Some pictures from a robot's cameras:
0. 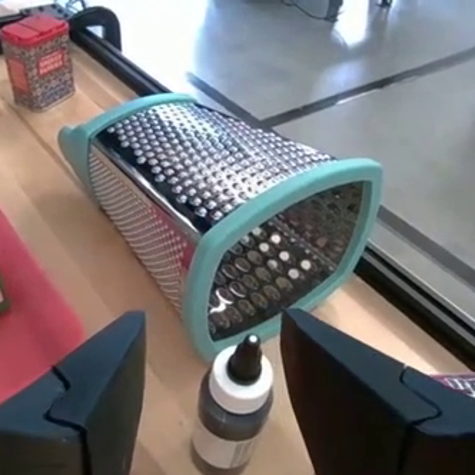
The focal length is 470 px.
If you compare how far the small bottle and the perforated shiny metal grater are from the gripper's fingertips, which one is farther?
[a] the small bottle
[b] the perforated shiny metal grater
b
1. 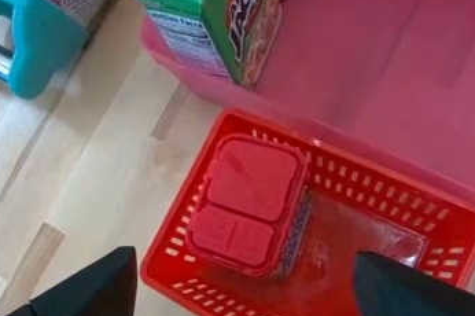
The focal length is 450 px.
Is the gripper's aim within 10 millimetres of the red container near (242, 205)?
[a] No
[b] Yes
a
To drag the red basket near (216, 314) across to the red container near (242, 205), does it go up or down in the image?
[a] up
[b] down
a
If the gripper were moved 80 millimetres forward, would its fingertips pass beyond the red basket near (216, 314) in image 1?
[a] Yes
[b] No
b
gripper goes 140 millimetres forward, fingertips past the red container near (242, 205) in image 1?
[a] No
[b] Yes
b
